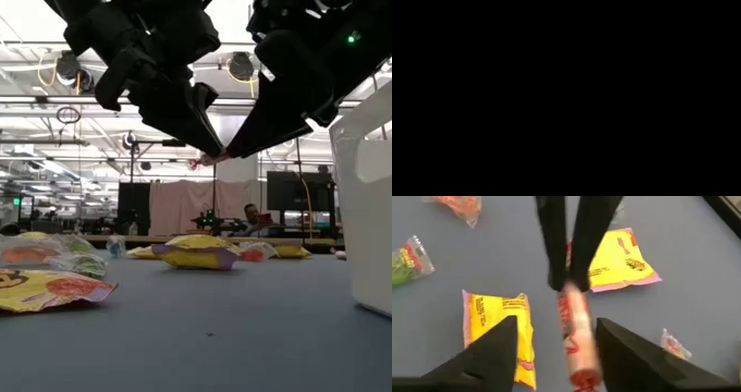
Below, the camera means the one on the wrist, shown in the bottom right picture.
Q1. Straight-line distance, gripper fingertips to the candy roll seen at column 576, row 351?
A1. About 2.1 cm straight-line.

